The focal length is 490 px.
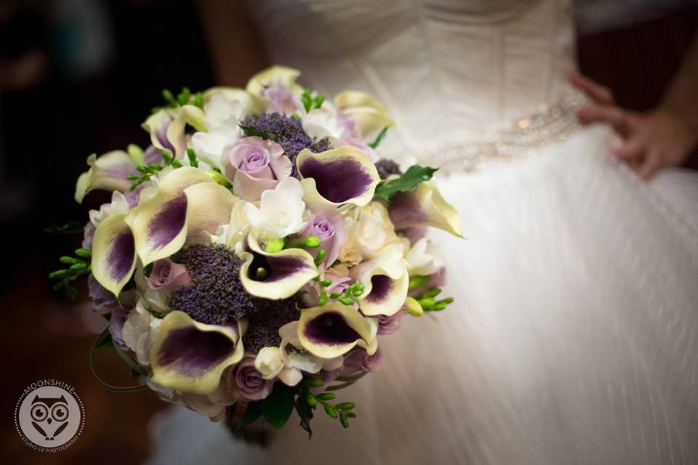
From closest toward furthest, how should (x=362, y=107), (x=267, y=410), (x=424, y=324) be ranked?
(x=267, y=410), (x=362, y=107), (x=424, y=324)

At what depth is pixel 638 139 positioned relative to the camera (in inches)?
39.1

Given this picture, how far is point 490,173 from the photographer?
93 cm

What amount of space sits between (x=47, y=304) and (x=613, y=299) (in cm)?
242

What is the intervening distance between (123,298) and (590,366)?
0.67 metres

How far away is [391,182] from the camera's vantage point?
55 centimetres

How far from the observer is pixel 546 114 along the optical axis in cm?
97

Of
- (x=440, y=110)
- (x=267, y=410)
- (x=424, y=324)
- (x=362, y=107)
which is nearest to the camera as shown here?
(x=267, y=410)

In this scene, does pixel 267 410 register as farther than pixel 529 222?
No

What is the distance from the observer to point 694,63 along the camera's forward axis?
103cm

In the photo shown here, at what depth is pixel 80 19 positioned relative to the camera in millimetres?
2697

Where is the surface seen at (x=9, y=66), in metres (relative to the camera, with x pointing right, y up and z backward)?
(-1.73, 0.85, -2.49)

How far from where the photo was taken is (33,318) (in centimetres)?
227

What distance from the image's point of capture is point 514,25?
0.88 metres

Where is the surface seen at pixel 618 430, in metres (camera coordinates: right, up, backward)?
(0.39, -0.28, -0.70)

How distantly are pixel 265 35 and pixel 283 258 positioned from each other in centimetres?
70

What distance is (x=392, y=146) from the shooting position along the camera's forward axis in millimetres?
924

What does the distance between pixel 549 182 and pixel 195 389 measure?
29.7 inches

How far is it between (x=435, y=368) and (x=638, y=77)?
117cm

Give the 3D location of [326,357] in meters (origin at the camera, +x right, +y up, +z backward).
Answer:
(-0.02, -0.12, -0.45)

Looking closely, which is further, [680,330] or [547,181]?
[547,181]

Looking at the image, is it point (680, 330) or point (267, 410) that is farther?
point (680, 330)

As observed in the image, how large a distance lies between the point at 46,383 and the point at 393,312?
1.40 feet
